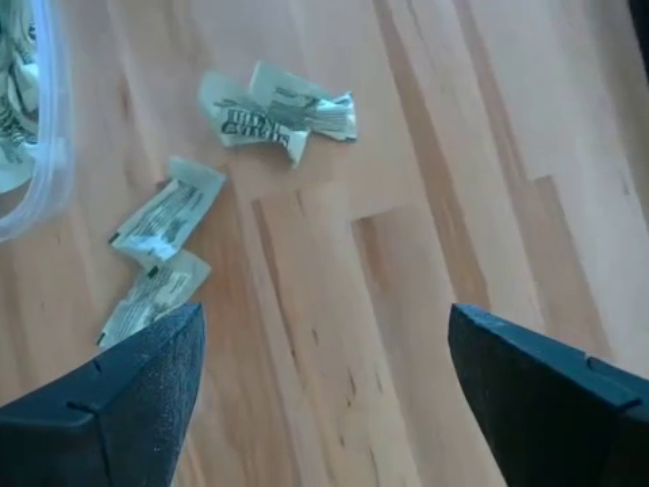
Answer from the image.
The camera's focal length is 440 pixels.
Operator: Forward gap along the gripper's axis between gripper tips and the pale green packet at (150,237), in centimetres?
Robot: 10.2
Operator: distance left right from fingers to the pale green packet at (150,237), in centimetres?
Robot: left by 7.7
